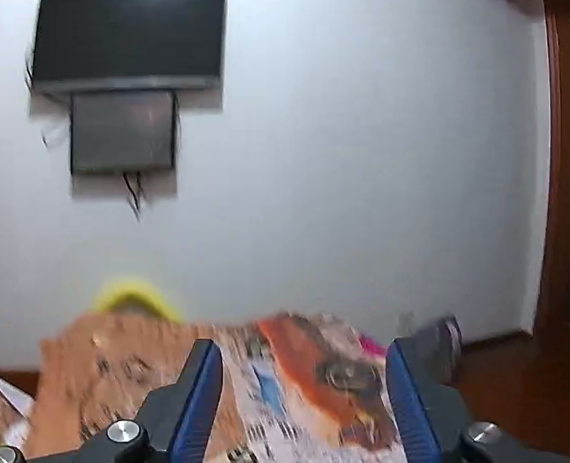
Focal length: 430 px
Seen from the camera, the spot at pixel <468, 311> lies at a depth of 2.08 meters.
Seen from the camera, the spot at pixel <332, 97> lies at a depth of 1.70 meters.
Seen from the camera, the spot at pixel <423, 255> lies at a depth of 1.94 meters.
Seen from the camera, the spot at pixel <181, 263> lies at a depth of 1.64 meters.
